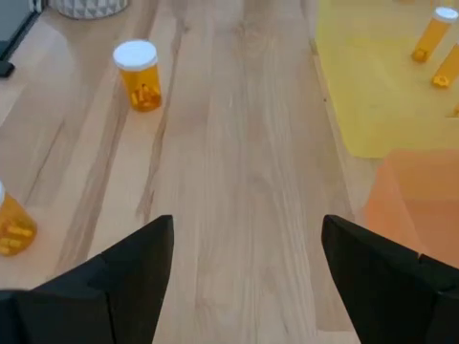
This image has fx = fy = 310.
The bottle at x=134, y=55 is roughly 0.036 metres across.
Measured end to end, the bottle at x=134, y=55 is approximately 0.075 metres.
